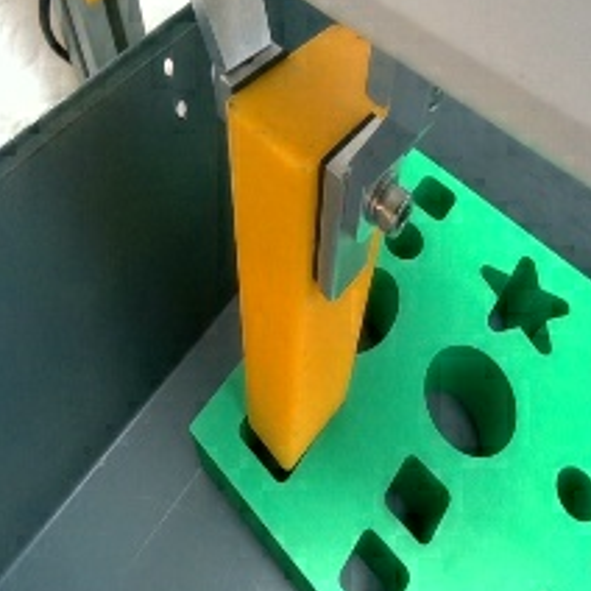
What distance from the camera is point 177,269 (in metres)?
0.282

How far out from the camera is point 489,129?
0.361m

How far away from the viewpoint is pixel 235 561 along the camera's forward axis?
25.4cm

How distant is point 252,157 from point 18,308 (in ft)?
0.501

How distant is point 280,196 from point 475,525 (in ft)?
0.572

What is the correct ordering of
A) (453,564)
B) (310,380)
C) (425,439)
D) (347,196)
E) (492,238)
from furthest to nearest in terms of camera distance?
(492,238) > (425,439) > (453,564) > (310,380) > (347,196)

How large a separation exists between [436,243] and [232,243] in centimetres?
14.2

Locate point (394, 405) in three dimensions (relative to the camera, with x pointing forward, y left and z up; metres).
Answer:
(0.248, -0.056, -0.047)

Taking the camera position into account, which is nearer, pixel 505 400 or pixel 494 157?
pixel 505 400

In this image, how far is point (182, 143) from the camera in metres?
0.259

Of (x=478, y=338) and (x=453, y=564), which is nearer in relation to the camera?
(x=453, y=564)

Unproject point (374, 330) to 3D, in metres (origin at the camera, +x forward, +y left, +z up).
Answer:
(0.324, -0.058, -0.019)

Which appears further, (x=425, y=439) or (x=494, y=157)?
(x=494, y=157)

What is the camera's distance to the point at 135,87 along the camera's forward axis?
226mm

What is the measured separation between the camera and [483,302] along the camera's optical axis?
0.281m

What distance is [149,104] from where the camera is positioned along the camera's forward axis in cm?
23.5

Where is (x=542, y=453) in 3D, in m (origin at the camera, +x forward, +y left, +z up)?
(0.242, -0.135, -0.065)

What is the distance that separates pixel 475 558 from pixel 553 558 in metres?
0.040

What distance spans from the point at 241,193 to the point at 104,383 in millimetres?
169

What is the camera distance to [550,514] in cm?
22.8

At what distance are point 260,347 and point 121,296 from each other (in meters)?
0.115

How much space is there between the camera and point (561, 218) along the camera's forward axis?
1.132 feet

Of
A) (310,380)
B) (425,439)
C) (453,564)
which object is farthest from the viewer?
(425,439)
